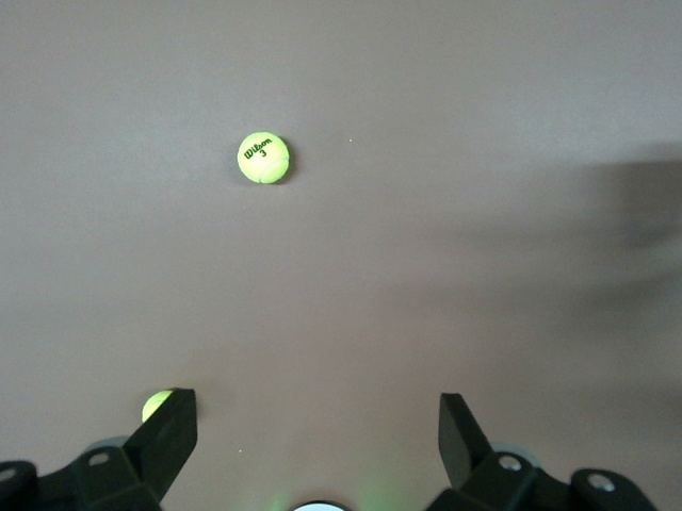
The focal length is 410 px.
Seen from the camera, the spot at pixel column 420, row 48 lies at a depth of 56.5 cm.
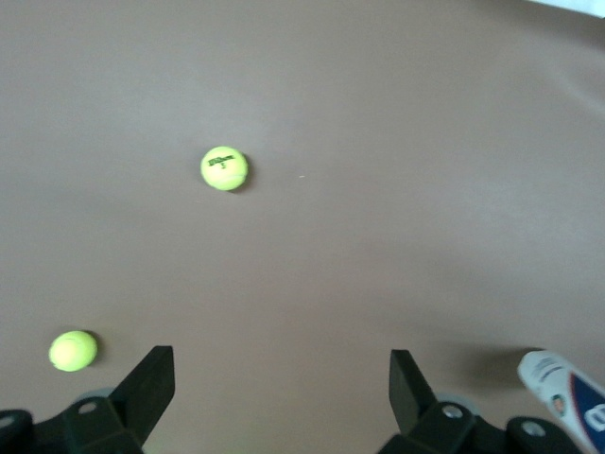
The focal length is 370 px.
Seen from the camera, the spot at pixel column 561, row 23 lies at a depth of 55.5 cm.
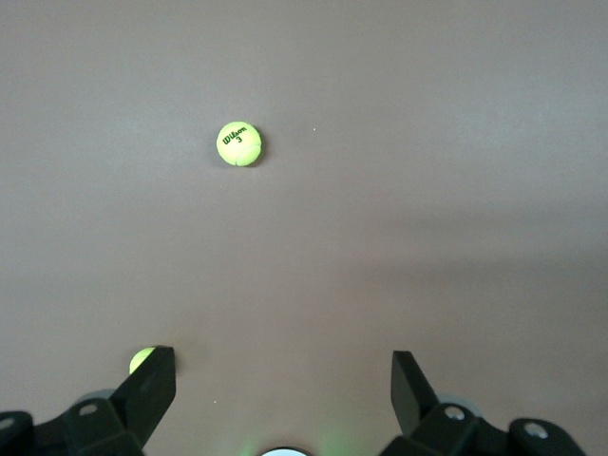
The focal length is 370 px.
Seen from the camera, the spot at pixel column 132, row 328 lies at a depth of 66.9 cm.
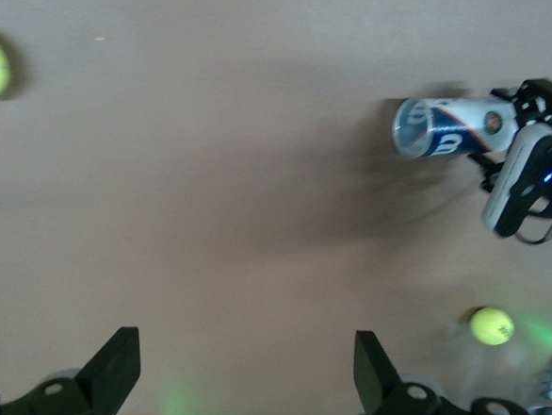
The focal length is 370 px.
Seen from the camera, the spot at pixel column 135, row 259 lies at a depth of 48.8 cm.
